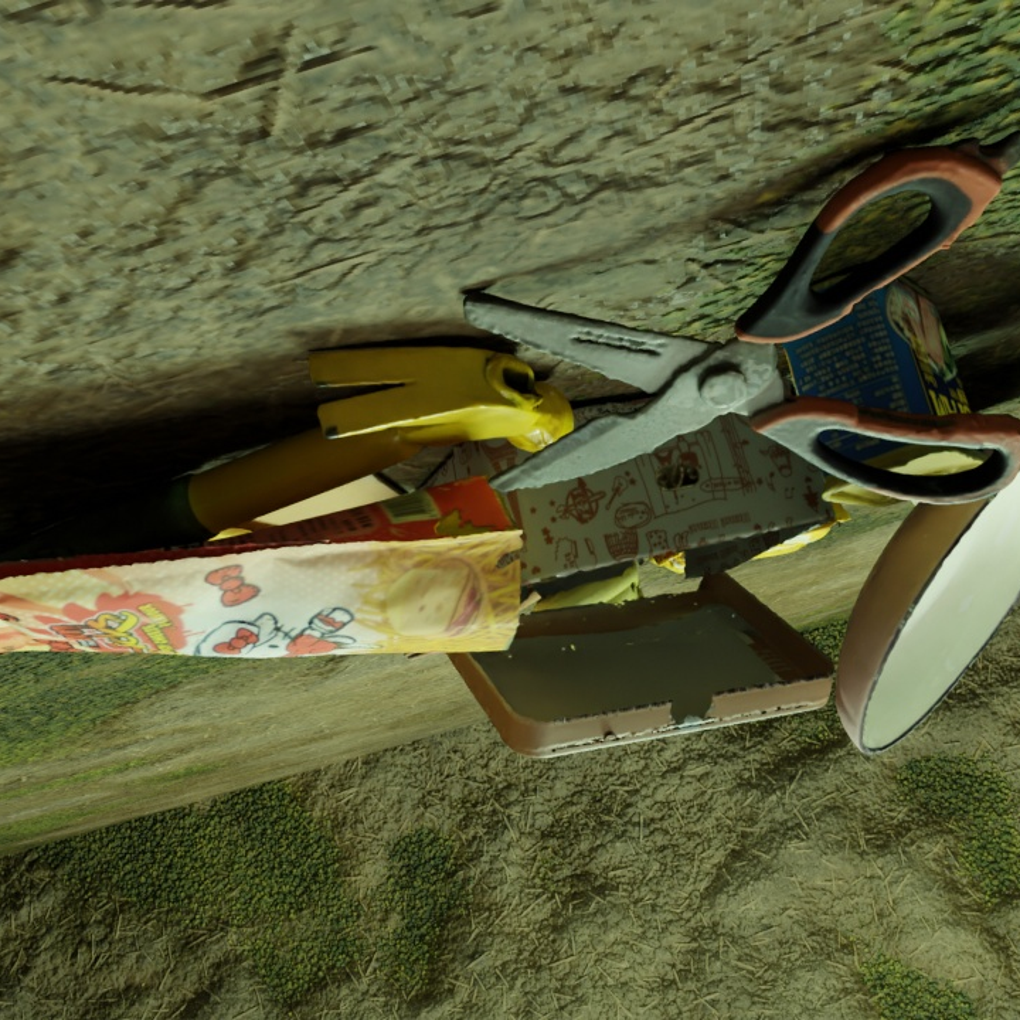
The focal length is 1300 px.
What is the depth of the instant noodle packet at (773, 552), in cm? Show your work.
Edges: (662, 568), (849, 514)
Physical size ≈ 14.4 cm
Apparent size = √((849 - 662)² + (568 - 514)²) = 195 px
Distance = focal length × physical size / apparent size = 1300 × 14.4 / 195 = 96.0 cm
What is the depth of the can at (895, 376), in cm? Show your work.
Edges: (833, 324), (897, 505)
Physical size ≈ 8.1 cm
Apparent size = √((897 - 833)² + (505 - 324)²) = 192 px
Distance = focal length × physical size / apparent size = 1300 × 8.1 / 192 = 54.8 cm
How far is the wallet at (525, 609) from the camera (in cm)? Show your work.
Edges: (408, 659), (537, 591)
Physical size ≈ 11.5 cm
Apparent size = √((537 - 408)² + (659 - 591)²) = 146 px
Distance = focal length × physical size / apparent size = 1300 × 11.5 / 146 = 102.4 cm
